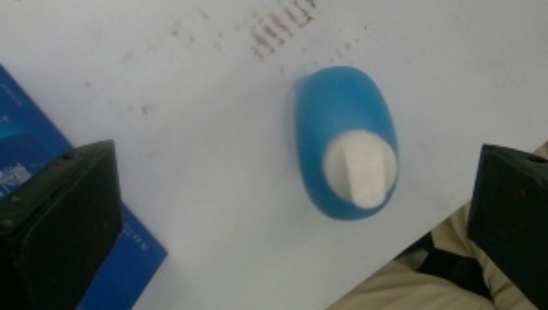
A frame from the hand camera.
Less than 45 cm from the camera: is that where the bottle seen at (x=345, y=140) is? Yes.
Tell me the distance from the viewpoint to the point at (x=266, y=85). 37.6 cm.
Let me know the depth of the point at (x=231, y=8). 36.5 cm.
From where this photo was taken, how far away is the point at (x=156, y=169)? 37.8 cm.
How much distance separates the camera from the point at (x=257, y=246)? 39.6 cm.
